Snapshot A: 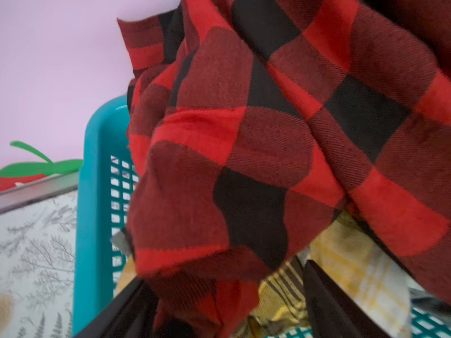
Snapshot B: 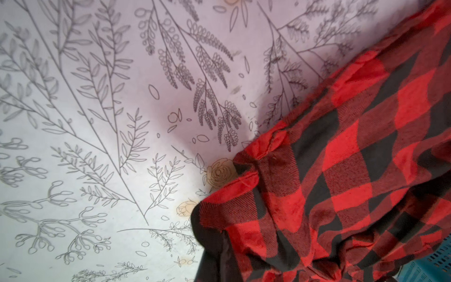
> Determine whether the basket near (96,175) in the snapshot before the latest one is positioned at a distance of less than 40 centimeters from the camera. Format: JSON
{"result": true}
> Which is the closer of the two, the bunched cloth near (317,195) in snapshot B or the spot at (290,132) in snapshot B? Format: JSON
{"result": "spot at (290,132) in snapshot B"}
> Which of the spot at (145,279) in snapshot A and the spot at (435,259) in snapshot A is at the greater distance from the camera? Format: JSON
{"result": "spot at (435,259) in snapshot A"}
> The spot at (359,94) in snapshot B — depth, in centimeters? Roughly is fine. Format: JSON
{"result_cm": 11}
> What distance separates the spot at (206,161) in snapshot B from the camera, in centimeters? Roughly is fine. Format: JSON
{"result_cm": 12}
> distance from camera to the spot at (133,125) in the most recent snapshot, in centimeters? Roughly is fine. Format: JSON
{"result_cm": 9}
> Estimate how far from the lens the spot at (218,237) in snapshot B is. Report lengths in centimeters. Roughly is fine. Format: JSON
{"result_cm": 8}
